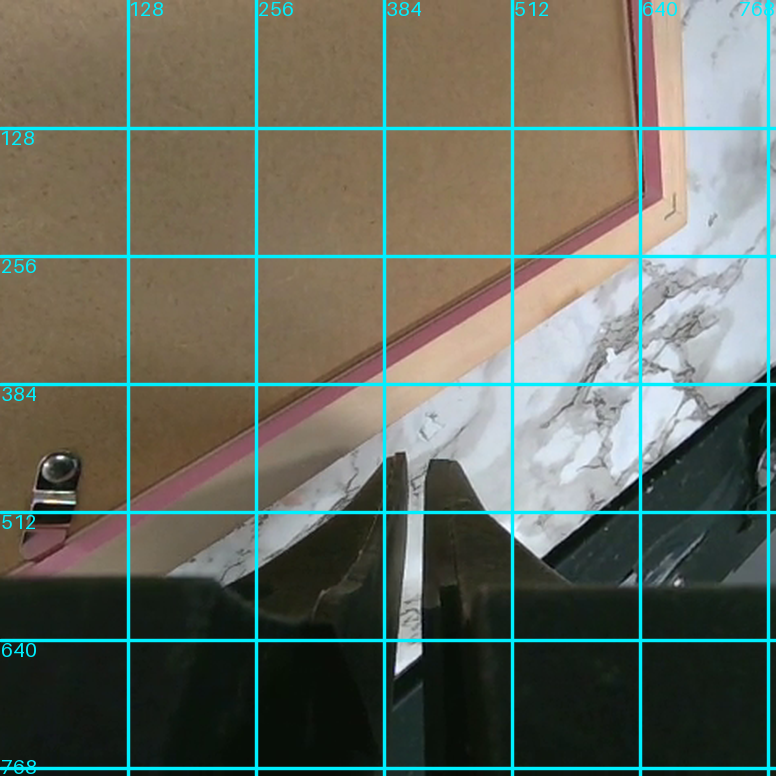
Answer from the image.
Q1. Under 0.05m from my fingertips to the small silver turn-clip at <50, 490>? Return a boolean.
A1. False

